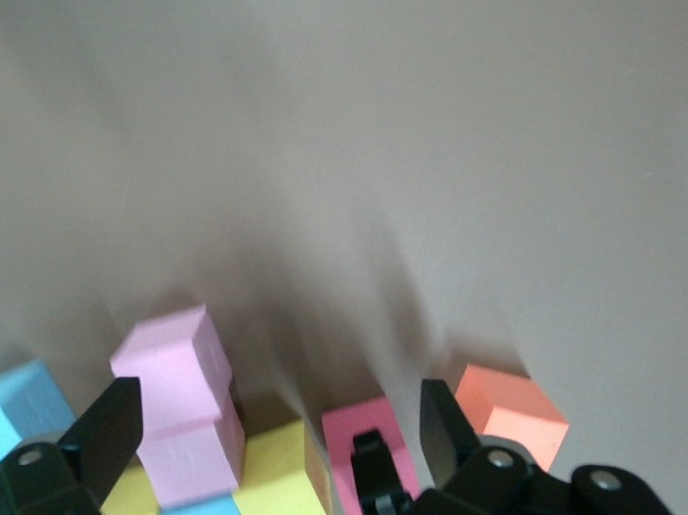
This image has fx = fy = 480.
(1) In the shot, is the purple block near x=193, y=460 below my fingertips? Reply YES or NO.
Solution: YES
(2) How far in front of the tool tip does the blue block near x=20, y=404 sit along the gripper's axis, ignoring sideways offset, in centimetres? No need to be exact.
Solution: 18
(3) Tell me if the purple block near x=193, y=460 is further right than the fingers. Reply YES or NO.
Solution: NO
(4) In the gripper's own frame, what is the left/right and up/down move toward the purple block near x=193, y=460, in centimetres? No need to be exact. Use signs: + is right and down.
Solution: (-8, 12)
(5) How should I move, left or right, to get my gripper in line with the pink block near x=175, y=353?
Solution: left
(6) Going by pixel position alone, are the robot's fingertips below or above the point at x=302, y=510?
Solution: above
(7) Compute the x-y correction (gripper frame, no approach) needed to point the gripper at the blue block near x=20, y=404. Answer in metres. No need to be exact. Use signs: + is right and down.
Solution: (-0.21, 0.09)
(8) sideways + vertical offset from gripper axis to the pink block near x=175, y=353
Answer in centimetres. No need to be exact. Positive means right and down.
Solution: (-8, 4)
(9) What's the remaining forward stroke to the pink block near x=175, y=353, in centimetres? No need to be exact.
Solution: 16
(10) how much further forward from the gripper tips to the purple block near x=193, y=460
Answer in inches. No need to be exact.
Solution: 7
